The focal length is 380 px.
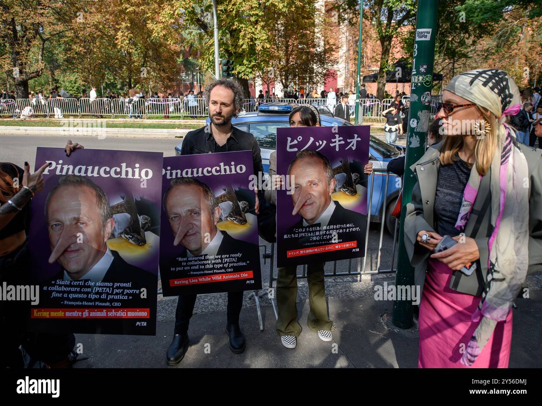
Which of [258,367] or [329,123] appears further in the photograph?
[329,123]

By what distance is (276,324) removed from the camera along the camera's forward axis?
136 inches

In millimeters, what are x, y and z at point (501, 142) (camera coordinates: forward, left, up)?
(1856, -1131, 300)

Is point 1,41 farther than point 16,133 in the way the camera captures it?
Yes

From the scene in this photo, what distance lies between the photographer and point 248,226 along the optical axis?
113 inches

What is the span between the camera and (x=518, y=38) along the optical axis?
22.4 metres

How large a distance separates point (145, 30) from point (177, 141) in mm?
17714

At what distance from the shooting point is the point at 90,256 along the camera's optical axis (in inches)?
96.8

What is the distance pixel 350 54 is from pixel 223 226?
136ft

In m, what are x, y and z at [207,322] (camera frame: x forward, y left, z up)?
(3.55, 0.60, -1.12)

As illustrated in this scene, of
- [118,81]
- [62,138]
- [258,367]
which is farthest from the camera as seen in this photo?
[118,81]

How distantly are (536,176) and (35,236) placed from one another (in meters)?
2.81

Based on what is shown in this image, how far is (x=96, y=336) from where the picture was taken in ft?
11.0

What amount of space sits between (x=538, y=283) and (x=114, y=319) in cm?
442

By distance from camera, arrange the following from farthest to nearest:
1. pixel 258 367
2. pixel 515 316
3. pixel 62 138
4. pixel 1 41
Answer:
pixel 1 41, pixel 62 138, pixel 515 316, pixel 258 367

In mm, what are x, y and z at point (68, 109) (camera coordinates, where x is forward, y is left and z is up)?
(25742, 13751, 6341)

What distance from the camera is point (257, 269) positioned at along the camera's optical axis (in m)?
2.95

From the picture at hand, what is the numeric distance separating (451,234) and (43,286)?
2.50 metres

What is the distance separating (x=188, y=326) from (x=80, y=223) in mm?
1280

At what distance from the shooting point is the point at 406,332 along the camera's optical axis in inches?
135

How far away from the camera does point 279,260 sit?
10.00ft

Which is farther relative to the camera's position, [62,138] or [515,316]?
[62,138]

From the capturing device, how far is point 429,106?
3.15 m
